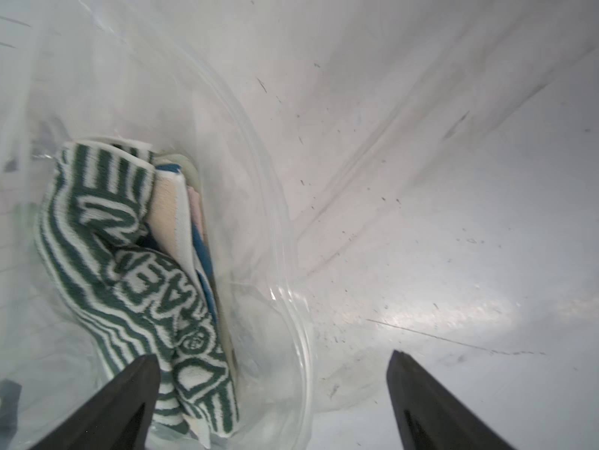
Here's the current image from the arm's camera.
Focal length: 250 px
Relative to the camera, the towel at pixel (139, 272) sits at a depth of 8.4 inches.
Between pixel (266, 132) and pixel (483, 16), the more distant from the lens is pixel (266, 132).
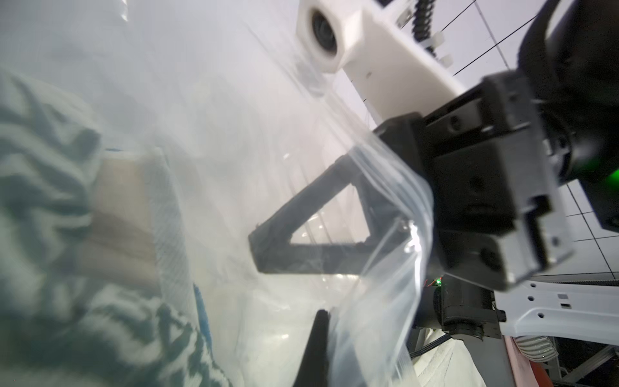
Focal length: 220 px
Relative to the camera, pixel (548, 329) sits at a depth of 10.0 inches.
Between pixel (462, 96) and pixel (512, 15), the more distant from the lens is pixel (512, 15).
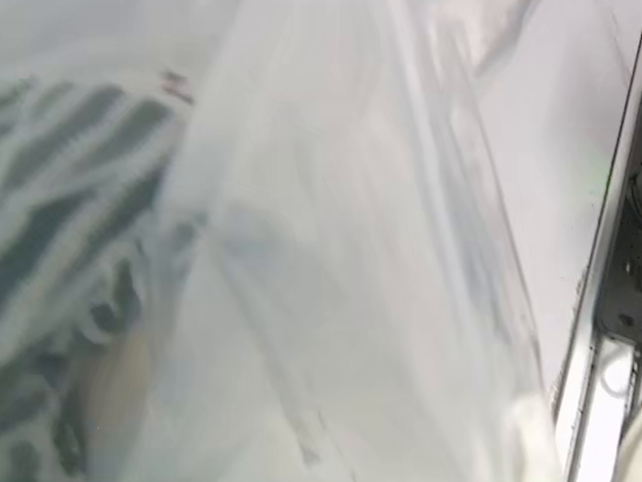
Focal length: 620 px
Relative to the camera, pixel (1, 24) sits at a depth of 17.3 inches.
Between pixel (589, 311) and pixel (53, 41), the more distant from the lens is pixel (53, 41).
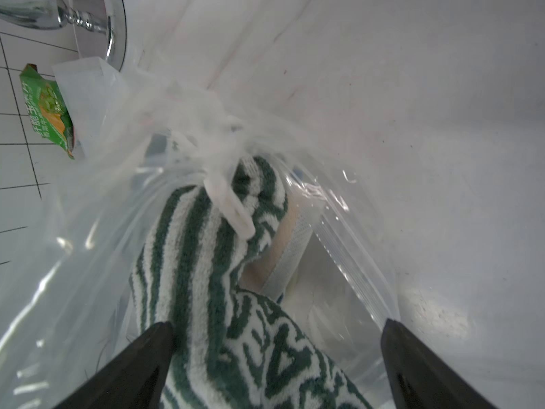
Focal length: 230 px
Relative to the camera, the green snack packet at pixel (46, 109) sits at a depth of 16.2 inches.
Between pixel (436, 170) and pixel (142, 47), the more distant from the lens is pixel (142, 47).
